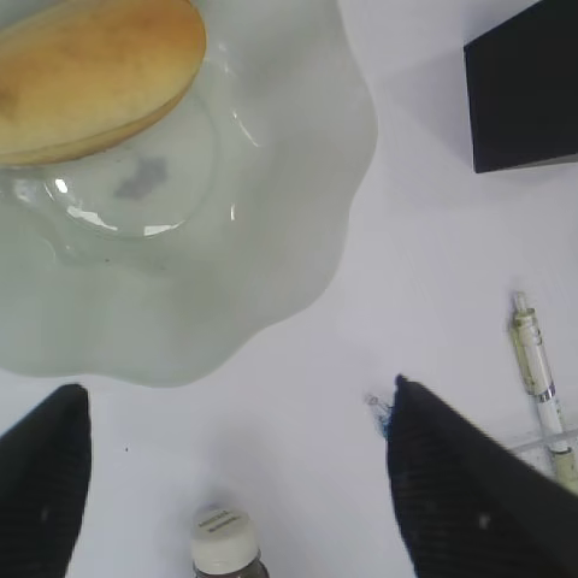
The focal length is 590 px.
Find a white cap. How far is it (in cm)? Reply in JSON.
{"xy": [224, 542], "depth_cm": 27.7}
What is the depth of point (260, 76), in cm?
29.5
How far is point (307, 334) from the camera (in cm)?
32.2
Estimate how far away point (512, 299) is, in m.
0.341
